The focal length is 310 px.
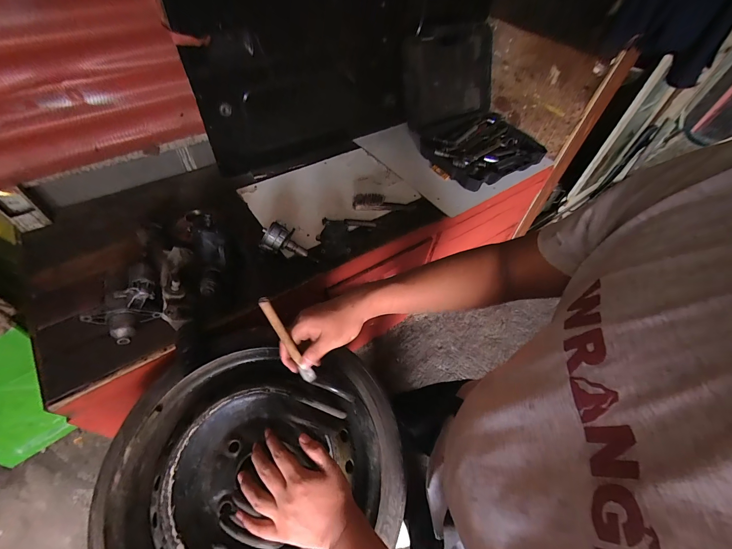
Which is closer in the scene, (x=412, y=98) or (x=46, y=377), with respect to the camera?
(x=46, y=377)

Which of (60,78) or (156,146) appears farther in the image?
(156,146)

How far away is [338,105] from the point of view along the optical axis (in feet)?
4.175

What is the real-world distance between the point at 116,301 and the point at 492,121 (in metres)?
1.418

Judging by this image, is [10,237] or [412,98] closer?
[10,237]

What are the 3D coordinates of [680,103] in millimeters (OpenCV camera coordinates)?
(1707, -930, 1678)

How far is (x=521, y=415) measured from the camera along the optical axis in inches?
11.02

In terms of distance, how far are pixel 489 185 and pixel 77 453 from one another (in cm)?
172.7

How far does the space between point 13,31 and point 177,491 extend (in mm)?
981

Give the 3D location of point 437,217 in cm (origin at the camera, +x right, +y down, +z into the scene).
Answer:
(24.1, -19.3, 104.4)

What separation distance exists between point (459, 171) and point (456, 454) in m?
0.961

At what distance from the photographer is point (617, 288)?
0.225m

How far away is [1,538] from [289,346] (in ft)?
4.869

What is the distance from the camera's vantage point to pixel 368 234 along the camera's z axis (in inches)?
37.51

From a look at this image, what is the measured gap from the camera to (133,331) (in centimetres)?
67.1

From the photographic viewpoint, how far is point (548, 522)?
0.225 metres

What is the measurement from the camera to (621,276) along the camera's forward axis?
0.227 m

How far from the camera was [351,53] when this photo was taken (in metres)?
0.989

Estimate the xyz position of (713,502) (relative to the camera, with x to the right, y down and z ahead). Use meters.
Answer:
(0.162, 0.106, 0.144)

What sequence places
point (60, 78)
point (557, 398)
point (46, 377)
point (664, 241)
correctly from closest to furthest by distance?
point (664, 241) < point (557, 398) < point (46, 377) < point (60, 78)

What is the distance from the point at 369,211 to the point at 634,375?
881 millimetres

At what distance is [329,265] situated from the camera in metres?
0.882

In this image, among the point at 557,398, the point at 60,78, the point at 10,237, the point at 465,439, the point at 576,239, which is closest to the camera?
the point at 557,398
